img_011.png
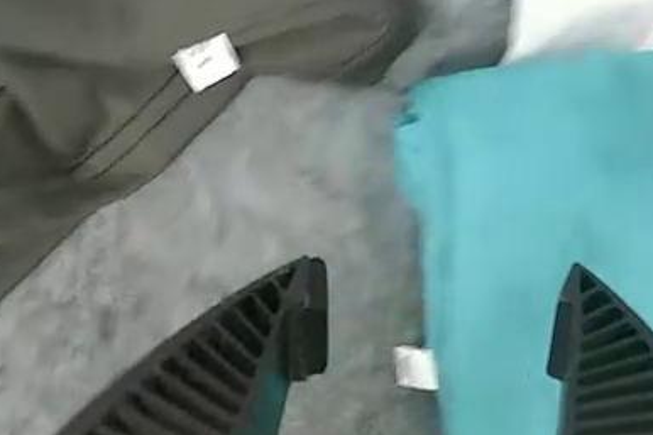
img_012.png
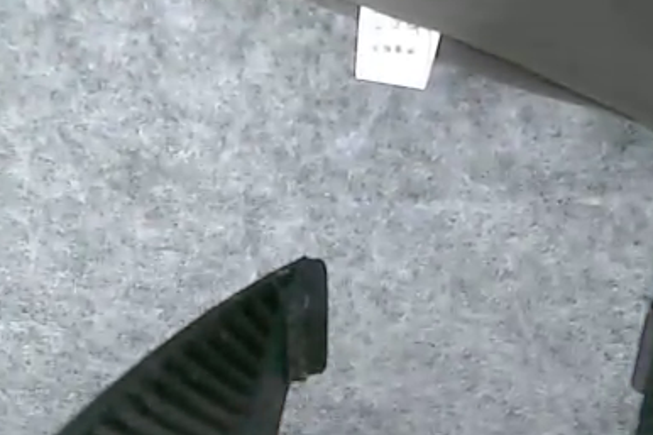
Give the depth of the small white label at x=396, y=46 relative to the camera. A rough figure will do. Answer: 15 centimetres
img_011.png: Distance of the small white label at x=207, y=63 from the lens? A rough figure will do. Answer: 24 centimetres
